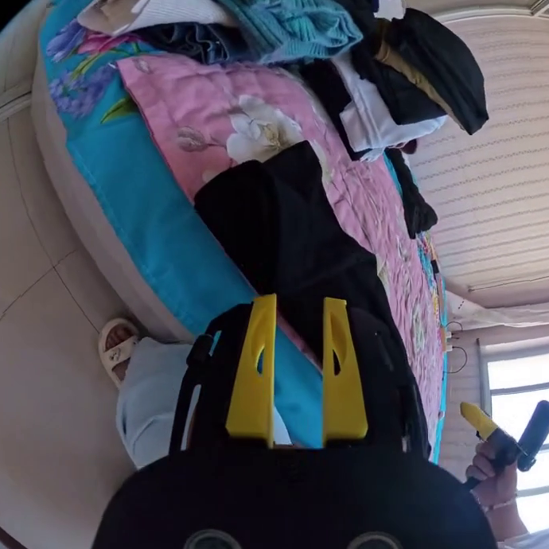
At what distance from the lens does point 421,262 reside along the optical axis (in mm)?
1058

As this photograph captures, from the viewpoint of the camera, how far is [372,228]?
43.2cm

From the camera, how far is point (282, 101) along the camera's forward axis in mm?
278

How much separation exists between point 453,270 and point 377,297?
8.383 feet

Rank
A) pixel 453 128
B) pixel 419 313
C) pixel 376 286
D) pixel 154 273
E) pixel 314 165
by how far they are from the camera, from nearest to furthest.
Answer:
pixel 154 273
pixel 314 165
pixel 376 286
pixel 419 313
pixel 453 128

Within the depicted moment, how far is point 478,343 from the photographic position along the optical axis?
5.922 ft

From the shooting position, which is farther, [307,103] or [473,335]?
[473,335]

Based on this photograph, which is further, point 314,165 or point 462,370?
point 462,370

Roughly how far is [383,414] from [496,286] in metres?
3.053

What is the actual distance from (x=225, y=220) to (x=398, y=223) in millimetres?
722

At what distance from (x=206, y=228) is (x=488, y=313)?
296.6 centimetres

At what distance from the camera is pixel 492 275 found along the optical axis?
5.783 ft

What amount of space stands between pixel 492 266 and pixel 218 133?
2884 millimetres

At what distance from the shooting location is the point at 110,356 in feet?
1.744

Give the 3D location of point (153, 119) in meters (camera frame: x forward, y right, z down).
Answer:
(0.169, -0.118, -0.147)

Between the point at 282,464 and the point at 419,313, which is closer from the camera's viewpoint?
the point at 282,464

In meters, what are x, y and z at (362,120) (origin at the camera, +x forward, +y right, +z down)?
(0.370, 0.165, -0.314)

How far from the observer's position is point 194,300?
23.4 cm

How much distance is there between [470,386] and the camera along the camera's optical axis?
1514 millimetres

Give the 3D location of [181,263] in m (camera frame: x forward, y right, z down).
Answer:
(0.224, -0.096, -0.012)

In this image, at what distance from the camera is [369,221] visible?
431 millimetres

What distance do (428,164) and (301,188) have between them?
222.0 centimetres

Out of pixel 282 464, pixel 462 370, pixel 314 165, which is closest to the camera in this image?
pixel 282 464
